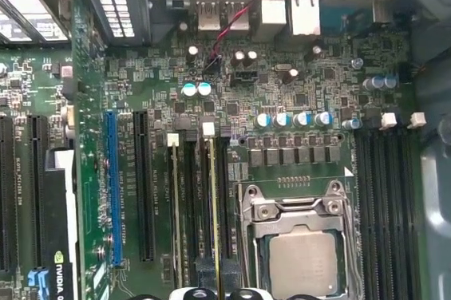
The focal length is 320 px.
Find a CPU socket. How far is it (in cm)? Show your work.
Location: (301, 251)
Endpoints: (241, 249), (351, 244)
Apparent size = sqrt((351 - 241)^2 + (249 - 244)^2) = 110 px
True size ≈ 7.3 cm
Distance from the camera = focal length * true size / apparent size = 320 * 7.3 / 110 = 21.2 cm
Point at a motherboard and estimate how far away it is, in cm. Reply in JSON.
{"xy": [277, 84], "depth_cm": 20.7}
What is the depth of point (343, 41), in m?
0.213
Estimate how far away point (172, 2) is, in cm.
17.6
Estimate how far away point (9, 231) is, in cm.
18.3
